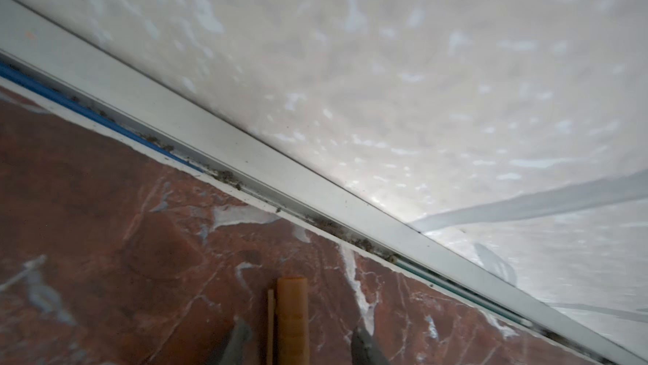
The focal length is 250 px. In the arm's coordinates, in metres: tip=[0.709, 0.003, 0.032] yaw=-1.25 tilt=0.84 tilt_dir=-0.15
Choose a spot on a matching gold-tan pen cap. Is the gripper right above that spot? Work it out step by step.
Matching gold-tan pen cap: at (290, 343)
Spot straight below the gripper: (285, 338)
Offset right in the picture ≈ 0.003 m
Offset up in the picture ≈ -0.002 m
Picture right, in the arm's axes = (cos(yaw), sin(yaw)) = (cos(-1.25), sin(-1.25)) = (0.315, -0.949)
Picture up, in the arm's axes = (-sin(yaw), cos(yaw)) = (0.949, 0.315)
Move = offset right × picture right + offset up × picture up = 0.003 × (0.315, -0.949) + (-0.002) × (0.949, 0.315) = (-0.001, -0.003) m
New position = tip + move = (0.709, 0.003) + (-0.001, -0.003) = (0.708, 0.000) m
Length of the move = √((-0.001)² + (-0.003)²) = 0.003 m
Lined up (within 0.02 m)? 0.003 < 0.02, so yes
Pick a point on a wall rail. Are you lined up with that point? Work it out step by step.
Wall rail: at (212, 141)
Spot straight below the gripper: (285, 338)
Offset right in the picture ≈ -0.032 m
Offset up in the picture ≈ 0.084 m
Picture right, in the arm's axes = (cos(yaw), sin(yaw)) = (cos(-1.25), sin(-1.25)) = (0.315, -0.949)
Picture up, in the arm's axes = (-sin(yaw), cos(yaw)) = (0.949, 0.315)
Move = offset right × picture right + offset up × picture up = -0.032 × (0.315, -0.949) + 0.084 × (0.949, 0.315) = (0.070, 0.057) m
New position = tip + move = (0.709, 0.003) + (0.070, 0.057) = (0.779, 0.060) m
Length of the move = √(0.070² + 0.057²) = 0.090 m
Lined up (within 0.02 m)? 0.090 ≥ 0.02, so no
